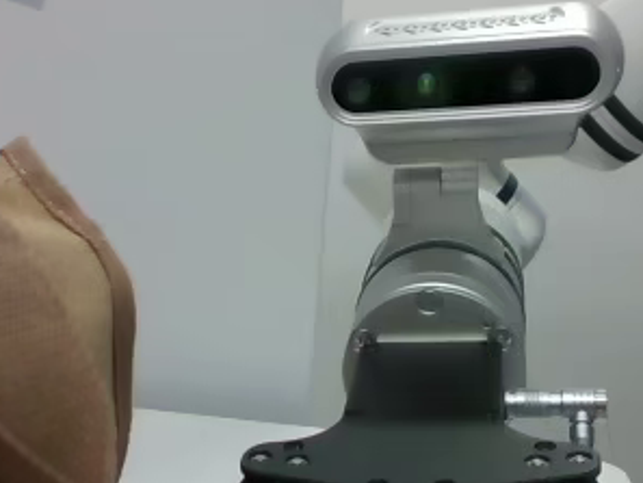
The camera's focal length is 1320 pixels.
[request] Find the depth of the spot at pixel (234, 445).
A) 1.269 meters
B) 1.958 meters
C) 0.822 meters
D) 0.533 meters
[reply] C)
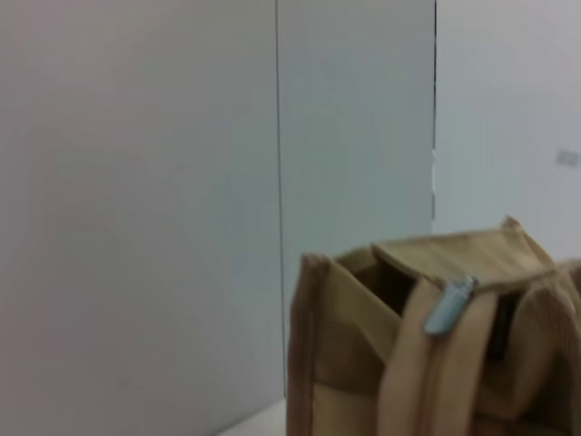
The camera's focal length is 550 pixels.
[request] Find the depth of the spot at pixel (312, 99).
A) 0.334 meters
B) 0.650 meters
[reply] B)
